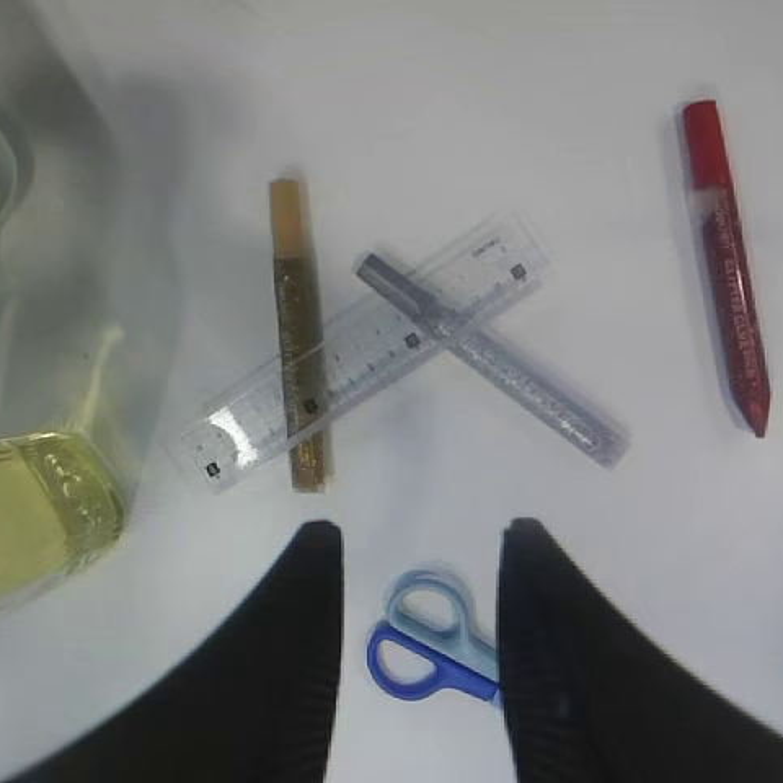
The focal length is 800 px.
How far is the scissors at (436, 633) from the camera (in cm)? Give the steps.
Physical size ≈ 4.9 cm
Edge pixels: (433, 692), (441, 575)
Apparent size = √((441 − 433)² + (692 − 575)²) = 117 px
Distance from the camera = focal length × physical size / apparent size = 800 × 4.9 / 117 = 33.5 cm
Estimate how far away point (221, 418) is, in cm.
35.1
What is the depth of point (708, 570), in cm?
32.2
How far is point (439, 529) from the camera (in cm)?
33.7
